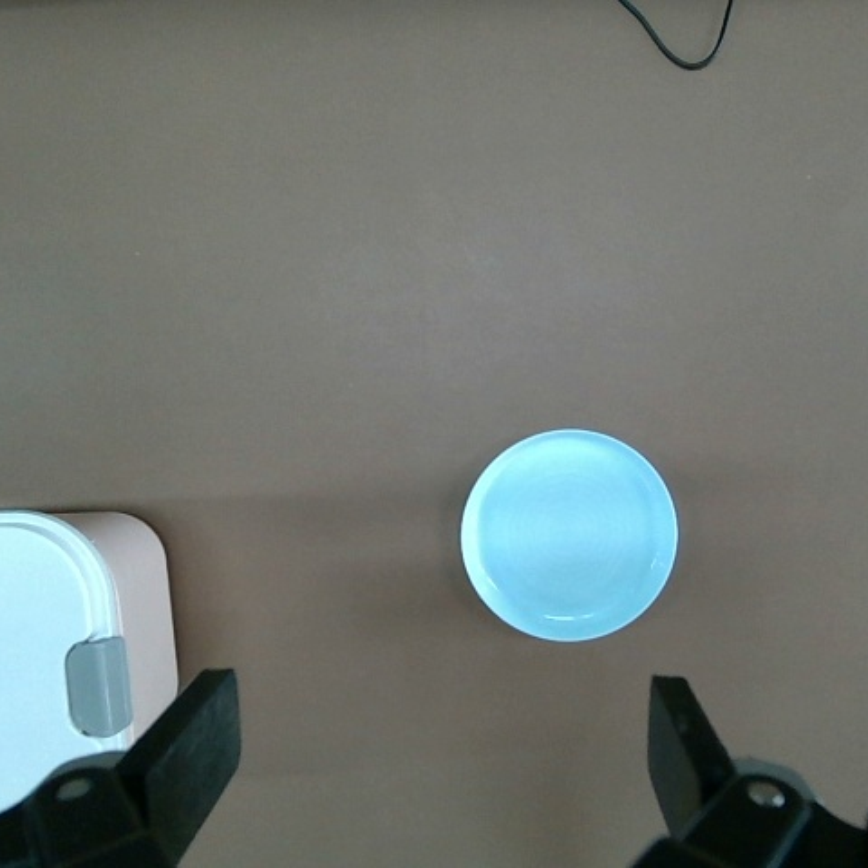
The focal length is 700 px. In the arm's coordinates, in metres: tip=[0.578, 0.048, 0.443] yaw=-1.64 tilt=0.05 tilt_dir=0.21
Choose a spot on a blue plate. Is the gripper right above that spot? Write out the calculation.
Blue plate: pixel (570, 516)
Spot straight below the gripper: (486, 473)
Gap right in the picture ≈ 0.072 m
Gap up in the picture ≈ -0.040 m
Picture right, in the arm's axes = (cos(yaw), sin(yaw)) = (cos(-1.64), sin(-1.64)) = (-0.069, -0.998)
Picture up, in the arm's axes = (-sin(yaw), cos(yaw)) = (0.998, -0.069)
Move = gap right × picture right + gap up × picture up = 0.072 × (-0.069, -0.998) + (-0.040) × (0.998, -0.069) = (-0.045, -0.069) m
Goal = tip + move = (0.578, 0.048) + (-0.045, -0.069) = (0.533, -0.021) m
Length of the move = √((-0.045)² + (-0.069)²) = 0.082 m
Lined up (within 0.02 m)? 0.082 ≥ 0.02, so no
